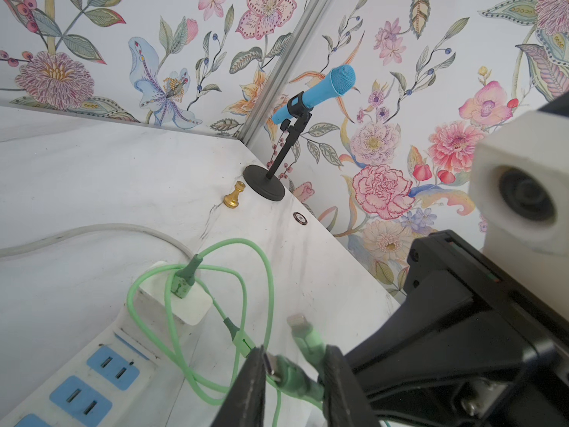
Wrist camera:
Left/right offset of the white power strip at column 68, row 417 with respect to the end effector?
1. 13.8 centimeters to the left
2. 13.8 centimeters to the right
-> 1
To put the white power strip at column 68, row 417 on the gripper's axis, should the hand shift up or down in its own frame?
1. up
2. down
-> 2
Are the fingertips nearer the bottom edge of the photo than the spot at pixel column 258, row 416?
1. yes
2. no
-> 2
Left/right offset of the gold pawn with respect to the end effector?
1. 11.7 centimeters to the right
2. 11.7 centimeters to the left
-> 2
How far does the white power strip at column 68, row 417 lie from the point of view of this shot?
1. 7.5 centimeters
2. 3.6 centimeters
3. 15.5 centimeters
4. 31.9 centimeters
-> 3
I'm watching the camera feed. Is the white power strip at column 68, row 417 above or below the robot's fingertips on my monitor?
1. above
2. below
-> 2
